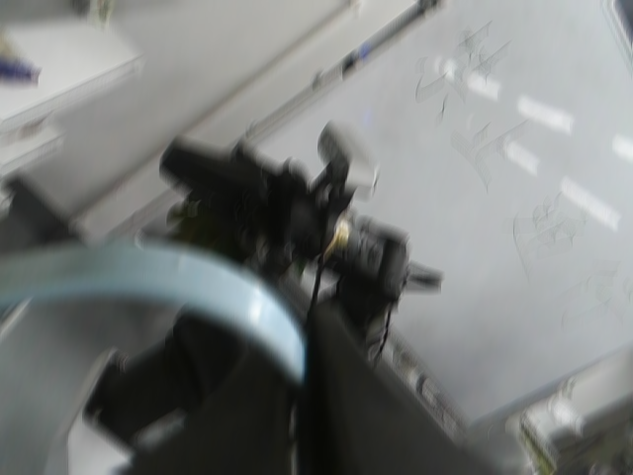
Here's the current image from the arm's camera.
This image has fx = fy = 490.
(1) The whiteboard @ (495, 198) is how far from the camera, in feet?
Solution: The depth is 4.2 ft.
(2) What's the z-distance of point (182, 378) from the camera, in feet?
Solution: Its depth is about 1.4 ft.
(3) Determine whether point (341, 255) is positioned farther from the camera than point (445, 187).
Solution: Nope
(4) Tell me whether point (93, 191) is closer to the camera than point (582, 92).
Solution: Nope
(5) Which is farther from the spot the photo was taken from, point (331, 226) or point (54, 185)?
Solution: Looks like point (54, 185).
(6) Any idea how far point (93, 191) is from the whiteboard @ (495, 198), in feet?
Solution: My estimate is 4.1 ft.
